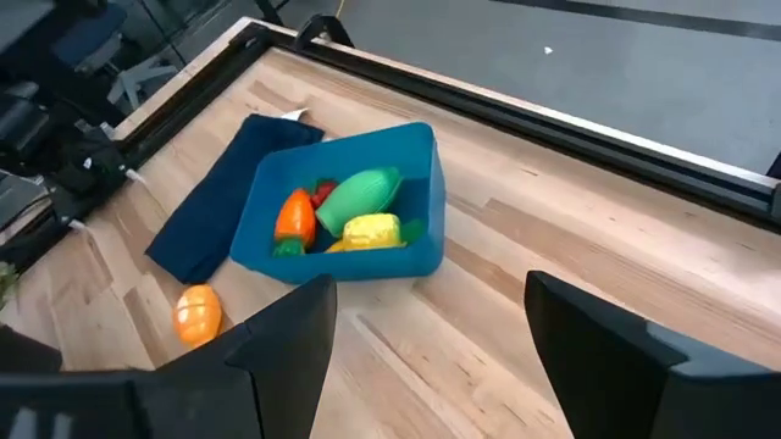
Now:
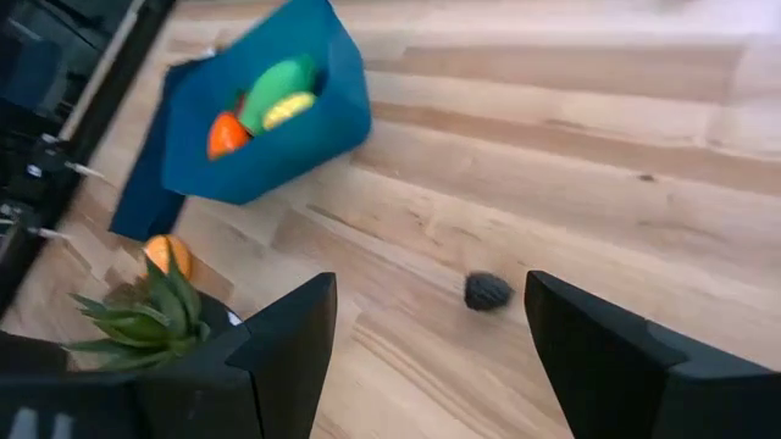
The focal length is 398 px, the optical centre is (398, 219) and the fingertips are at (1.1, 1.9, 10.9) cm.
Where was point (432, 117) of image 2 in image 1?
[500, 279]
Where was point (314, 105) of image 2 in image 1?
[406, 244]
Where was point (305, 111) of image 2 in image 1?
[395, 247]
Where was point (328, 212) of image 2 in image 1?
[380, 333]
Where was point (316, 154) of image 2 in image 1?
[382, 273]
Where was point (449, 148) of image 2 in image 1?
[512, 318]
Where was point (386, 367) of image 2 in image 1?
out of view
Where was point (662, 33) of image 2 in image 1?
[734, 295]
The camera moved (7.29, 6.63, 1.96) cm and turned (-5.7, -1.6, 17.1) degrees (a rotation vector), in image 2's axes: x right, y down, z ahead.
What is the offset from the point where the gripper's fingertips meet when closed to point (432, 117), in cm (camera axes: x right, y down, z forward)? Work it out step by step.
In image 1: (500, 279)
Lens distortion: small
Corrected for the turn = (500, 279) rotated by (5.7, 1.6, -17.1) degrees = (518, 206)
Shift in y = 206 - 117 = 89 px
Pixels from centre = 206 - 219 = -13 px
Depth = (focal length × move down - pixels from centre × move ahead) / shift = (398 × 6.63 - (-13) × 1.96) / 89 = (2638.74 - (-25.48)) / 89 = 2664.22 / 89 = 29.9 cm
Right of the camera = (x - centre x) × depth / focal length = (432 - 398) × 29.9 / 398 = 2.6 cm
Down from the camera = (y - centre y) × depth / focal length = (117 - 219) × 29.9 / 398 = -7.7 cm
Offset = (right, down, depth) - fingertips = (2.6, -7.7, 29.9) - (1.1, 1.9, 10.9) = (1.5, -9.6, 19.0) cm
Between the fingers? no
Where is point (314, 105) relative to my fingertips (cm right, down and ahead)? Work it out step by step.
In image 1: (406, 244)
Lens distortion: small
Corrected for the turn = (406, 244) rotated by (5.7, 1.6, -17.1) degrees = (418, 200)
Shift in x = 418 - 314 = 104 px
Pixels from centre = 418 - 398 = 20 px
Depth = (focal length × move right - pixels from centre × move ahead) / shift = (398 × 7.29 - 20 × 1.96) / 104 = (2901.42 - 39.2) / 104 = 2862.22 / 104 = 27.5 cm
Right of the camera = (x - centre x) × depth / focal length = (314 - 398) × 27.5 / 398 = -5.8 cm
Down from the camera = (y - centre y) × depth / focal length = (105 - 219) × 27.5 / 398 = -7.9 cm
Offset = (right, down, depth) - fingertips = (-5.8, -7.9, 27.5) - (1.1, 1.9, 10.9) = (-6.9, -9.8, 16.6) cm
Between the fingers? no
